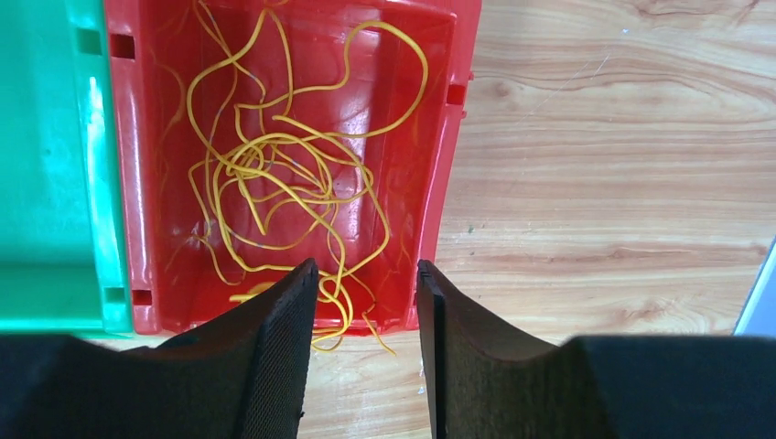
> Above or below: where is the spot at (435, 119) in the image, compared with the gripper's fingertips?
In the image, the spot at (435, 119) is above the gripper's fingertips.
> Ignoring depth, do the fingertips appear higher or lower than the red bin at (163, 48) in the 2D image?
In the 2D image, the fingertips appear lower than the red bin at (163, 48).
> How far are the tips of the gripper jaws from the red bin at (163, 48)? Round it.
I estimate 11 cm.
